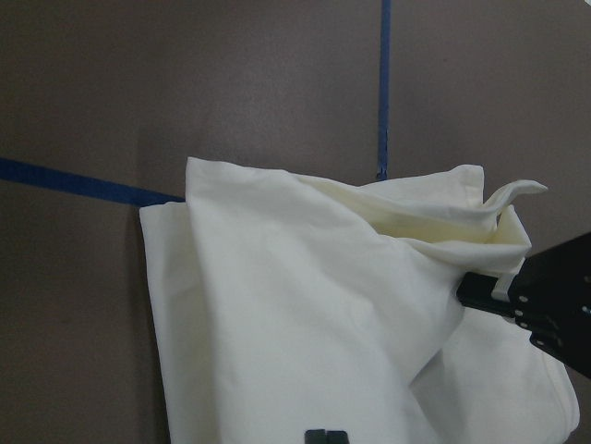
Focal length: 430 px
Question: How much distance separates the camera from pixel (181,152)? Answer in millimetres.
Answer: Depth: 246 millimetres.

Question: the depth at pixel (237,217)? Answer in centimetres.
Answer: 23.9 centimetres, roughly.

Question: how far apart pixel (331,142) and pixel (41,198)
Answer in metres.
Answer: roughly 0.186 metres

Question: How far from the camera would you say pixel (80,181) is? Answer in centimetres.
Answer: Looks like 21.6 centimetres.

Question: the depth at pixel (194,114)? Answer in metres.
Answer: Pixel (194,114) sits about 0.254 metres away.

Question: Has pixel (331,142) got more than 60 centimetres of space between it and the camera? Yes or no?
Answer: no

